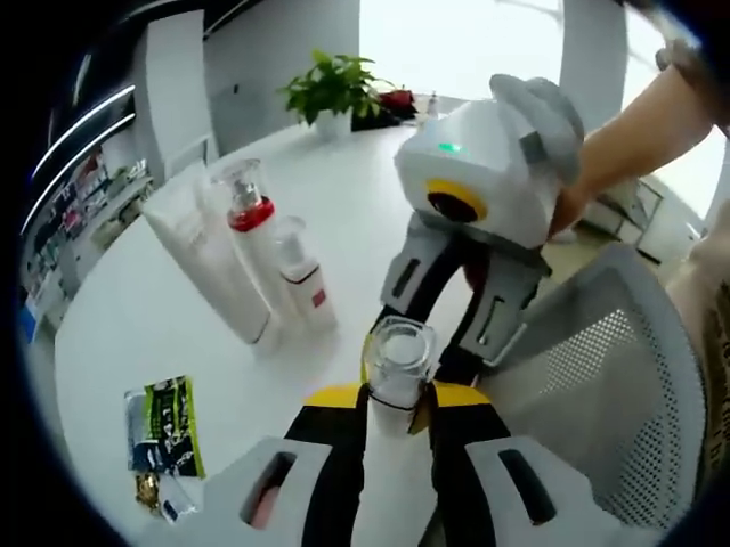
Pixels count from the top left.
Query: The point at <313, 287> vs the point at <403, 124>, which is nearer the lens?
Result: the point at <313, 287>
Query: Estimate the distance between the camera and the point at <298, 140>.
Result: roughly 83.1cm
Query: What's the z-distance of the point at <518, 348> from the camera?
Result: roughly 19.8cm
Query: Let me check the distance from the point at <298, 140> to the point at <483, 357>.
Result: roughly 103.9cm
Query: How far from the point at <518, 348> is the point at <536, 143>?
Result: roughly 18.7cm
